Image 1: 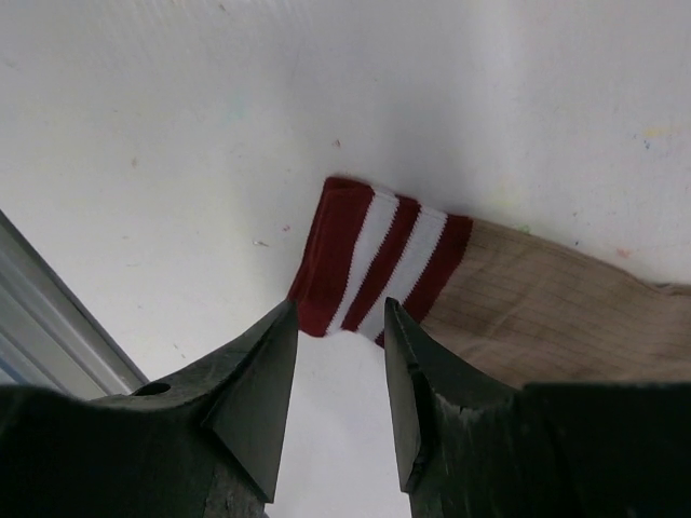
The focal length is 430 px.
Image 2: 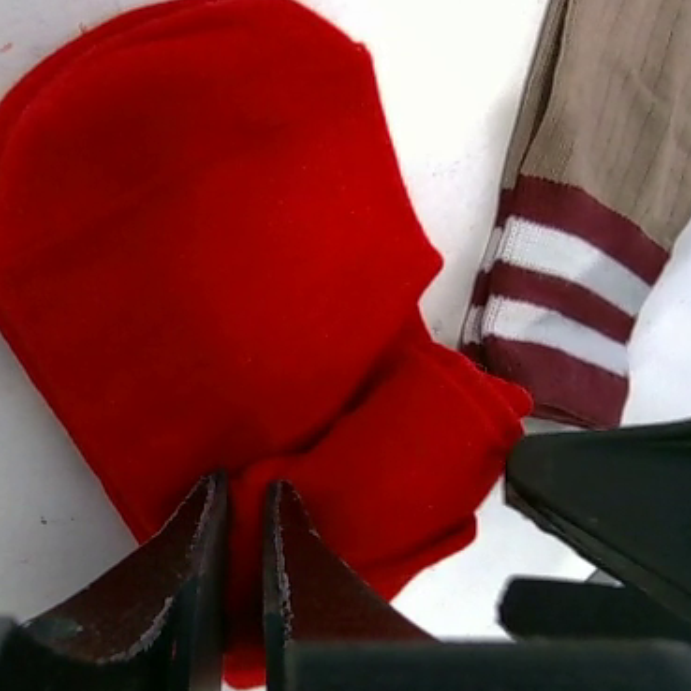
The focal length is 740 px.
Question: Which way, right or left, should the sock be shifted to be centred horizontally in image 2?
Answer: right

